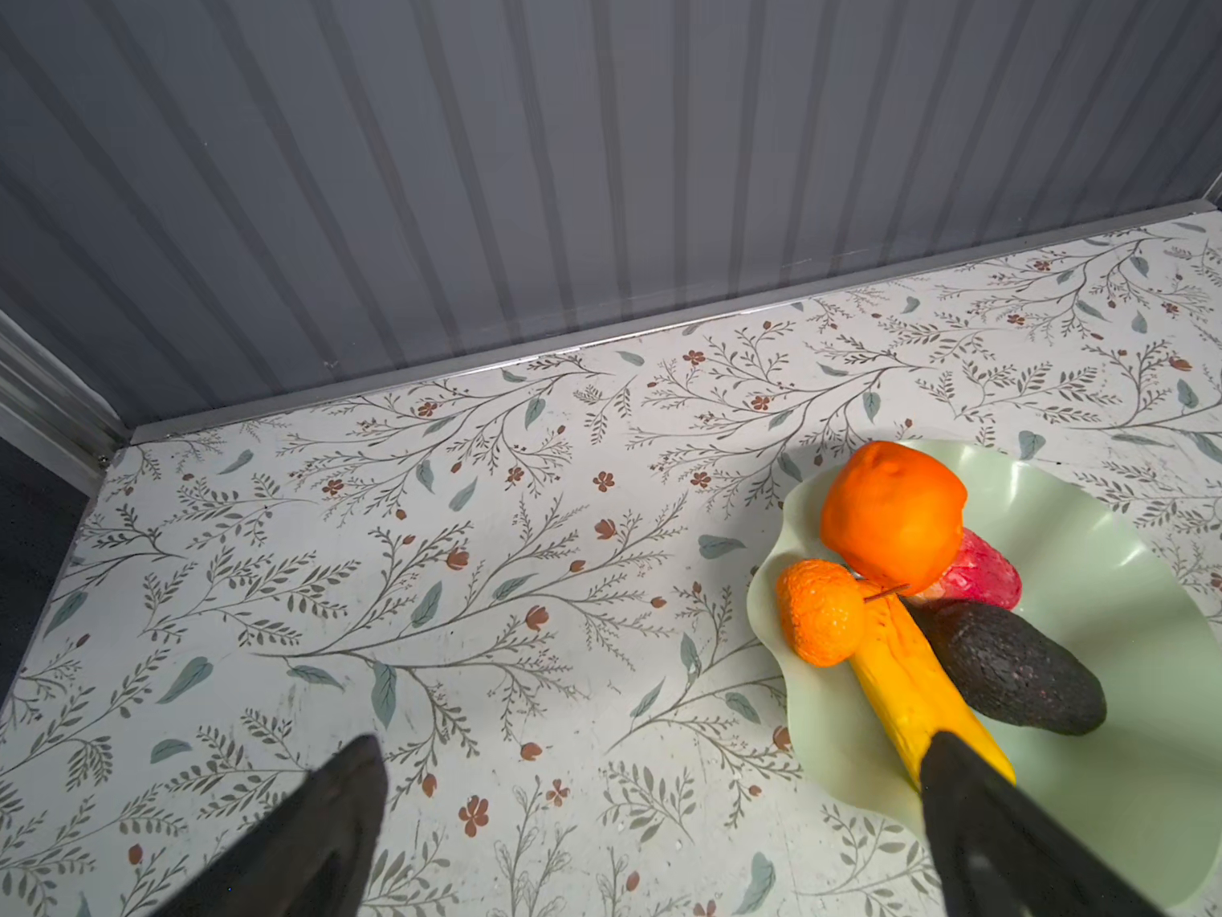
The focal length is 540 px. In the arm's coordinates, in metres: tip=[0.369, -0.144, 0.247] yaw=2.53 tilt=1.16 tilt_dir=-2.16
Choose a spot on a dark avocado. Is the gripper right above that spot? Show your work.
Dark avocado: pixel (1022, 680)
Spot straight below the gripper: (675, 879)
Offset right in the image: about 0.180 m
Offset up in the image: about 0.070 m
Image right, in the arm's axes = (cos(yaw), sin(yaw)) = (cos(2.53), sin(2.53)) = (-0.819, 0.574)
Image up, in the arm's axes = (-sin(yaw), cos(yaw)) = (-0.574, -0.819)
Move = offset right * image right + offset up * image up = 0.180 * (-0.819, 0.574) + 0.070 * (-0.574, -0.819) = (-0.188, 0.046) m
Target = tip + move = (0.369, -0.144) + (-0.188, 0.046) = (0.181, -0.098) m
Length of the move = sqrt((-0.188)^2 + 0.046^2) = 0.194 m
Lined up (within 0.02 m)? 0.194 >= 0.02, so no
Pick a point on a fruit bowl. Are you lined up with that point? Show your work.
Fruit bowl: pixel (1140, 784)
Spot straight below the gripper: (675, 879)
Offset right in the image: about 0.222 m
Offset up in the image: about 0.029 m
Image right, in the arm's axes = (cos(yaw), sin(yaw)) = (cos(2.53), sin(2.53)) = (-0.819, 0.574)
Image up, in the arm's axes = (-sin(yaw), cos(yaw)) = (-0.574, -0.819)
Move = offset right * image right + offset up * image up = 0.222 * (-0.819, 0.574) + 0.029 * (-0.574, -0.819) = (-0.198, 0.104) m
Target = tip + move = (0.369, -0.144) + (-0.198, 0.104) = (0.171, -0.040) m
Length of the move = sqrt((-0.198)^2 + 0.104^2) = 0.224 m
Lined up (within 0.02 m)? 0.224 >= 0.02, so no
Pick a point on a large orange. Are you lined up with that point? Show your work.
Large orange: pixel (894, 506)
Spot straight below the gripper: (675, 879)
Offset right in the image: about 0.119 m
Offset up in the image: about 0.136 m
Image right, in the arm's axes = (cos(yaw), sin(yaw)) = (cos(2.53), sin(2.53)) = (-0.819, 0.574)
Image up, in the arm's axes = (-sin(yaw), cos(yaw)) = (-0.574, -0.819)
Move = offset right * image right + offset up * image up = 0.119 * (-0.819, 0.574) + 0.136 * (-0.574, -0.819) = (-0.176, -0.043) m
Target = tip + move = (0.369, -0.144) + (-0.176, -0.043) = (0.193, -0.187) m
Length of the move = sqrt((-0.176)^2 + (-0.043)^2) = 0.181 m
Lined up (within 0.02 m)? 0.181 >= 0.02, so no
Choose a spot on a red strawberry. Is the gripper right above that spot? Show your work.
Red strawberry: pixel (979, 576)
Spot straight below the gripper: (675, 879)
Offset right in the image: about 0.182 m
Offset up in the image: about 0.127 m
Image right, in the arm's axes = (cos(yaw), sin(yaw)) = (cos(2.53), sin(2.53)) = (-0.819, 0.574)
Image up, in the arm's axes = (-sin(yaw), cos(yaw)) = (-0.574, -0.819)
Move = offset right * image right + offset up * image up = 0.182 * (-0.819, 0.574) + 0.127 * (-0.574, -0.819) = (-0.222, 0.000) m
Target = tip + move = (0.369, -0.144) + (-0.222, 0.000) = (0.147, -0.144) m
Length of the move = sqrt((-0.222)^2 + 0.000^2) = 0.222 m
Lined up (within 0.02 m)? 0.222 >= 0.02, so no
